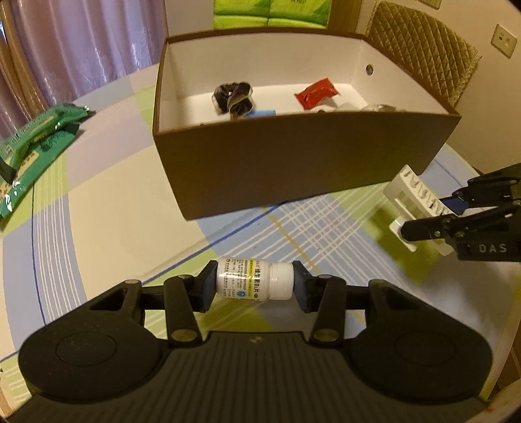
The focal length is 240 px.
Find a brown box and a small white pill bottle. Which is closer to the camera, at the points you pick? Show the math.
Brown box: at (221, 165), depth ≈ 18.6 cm
Small white pill bottle: at (245, 279), depth ≈ 13.1 cm
Comparison: 13.1 < 18.6
Closer: small white pill bottle
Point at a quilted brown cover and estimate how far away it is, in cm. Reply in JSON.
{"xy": [431, 52], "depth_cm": 51.1}
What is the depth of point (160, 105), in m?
0.18
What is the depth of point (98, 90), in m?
0.39
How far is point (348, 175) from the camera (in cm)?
24.7
